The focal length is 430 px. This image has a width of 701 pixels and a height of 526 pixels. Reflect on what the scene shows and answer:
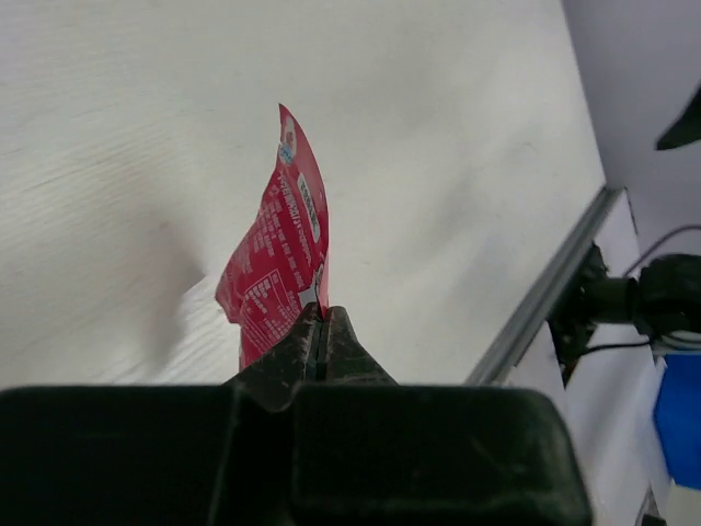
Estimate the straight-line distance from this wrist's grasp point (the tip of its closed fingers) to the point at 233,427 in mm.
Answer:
110

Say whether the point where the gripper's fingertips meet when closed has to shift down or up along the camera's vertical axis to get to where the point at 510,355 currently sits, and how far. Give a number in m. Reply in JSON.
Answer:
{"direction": "down", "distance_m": 0.078}

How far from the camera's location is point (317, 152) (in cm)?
29.3

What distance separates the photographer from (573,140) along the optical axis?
606 mm

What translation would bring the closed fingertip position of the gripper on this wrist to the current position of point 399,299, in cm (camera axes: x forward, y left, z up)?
(19.0, -5.0, -0.9)

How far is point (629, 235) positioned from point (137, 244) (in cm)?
81.1

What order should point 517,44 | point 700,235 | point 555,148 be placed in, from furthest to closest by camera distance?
point 700,235 → point 555,148 → point 517,44

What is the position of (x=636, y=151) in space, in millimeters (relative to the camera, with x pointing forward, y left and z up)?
(696, -483, 189)

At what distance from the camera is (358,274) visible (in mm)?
312

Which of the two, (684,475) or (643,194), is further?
(684,475)

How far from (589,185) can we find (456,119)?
0.348 m

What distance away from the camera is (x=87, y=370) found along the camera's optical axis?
0.196 m

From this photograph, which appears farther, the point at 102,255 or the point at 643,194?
the point at 643,194

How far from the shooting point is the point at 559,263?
546mm

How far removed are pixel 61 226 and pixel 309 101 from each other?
0.171 metres

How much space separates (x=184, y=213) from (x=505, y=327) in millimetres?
351

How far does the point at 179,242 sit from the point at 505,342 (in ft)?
1.156

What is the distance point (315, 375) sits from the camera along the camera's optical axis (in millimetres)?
88

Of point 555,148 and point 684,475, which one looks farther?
point 684,475

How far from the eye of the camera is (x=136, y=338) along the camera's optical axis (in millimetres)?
210

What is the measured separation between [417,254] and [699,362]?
82.7 cm

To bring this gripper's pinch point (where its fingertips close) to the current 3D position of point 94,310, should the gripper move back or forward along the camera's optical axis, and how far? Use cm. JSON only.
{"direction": "forward", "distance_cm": 4.9}

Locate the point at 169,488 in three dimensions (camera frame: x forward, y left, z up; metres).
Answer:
(0.030, 0.012, -0.015)

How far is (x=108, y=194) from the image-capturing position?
205 millimetres

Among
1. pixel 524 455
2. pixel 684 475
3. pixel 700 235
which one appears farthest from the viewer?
pixel 684 475

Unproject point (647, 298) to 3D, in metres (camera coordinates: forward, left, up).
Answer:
(0.485, -0.348, -0.036)

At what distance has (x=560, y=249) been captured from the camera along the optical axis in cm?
55.5
